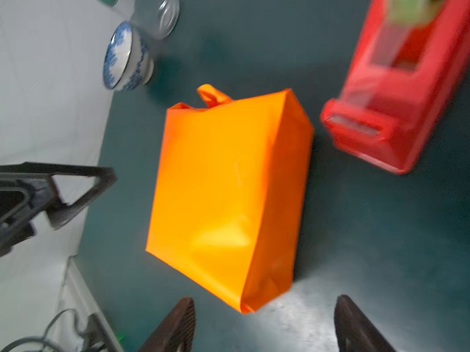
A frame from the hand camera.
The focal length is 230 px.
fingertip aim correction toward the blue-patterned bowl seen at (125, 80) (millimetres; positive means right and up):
[-239, 58]
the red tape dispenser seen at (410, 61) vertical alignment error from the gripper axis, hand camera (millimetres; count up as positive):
86
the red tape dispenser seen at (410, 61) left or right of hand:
right
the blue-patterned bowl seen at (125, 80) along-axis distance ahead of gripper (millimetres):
371
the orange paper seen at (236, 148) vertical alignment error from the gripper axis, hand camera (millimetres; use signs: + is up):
29
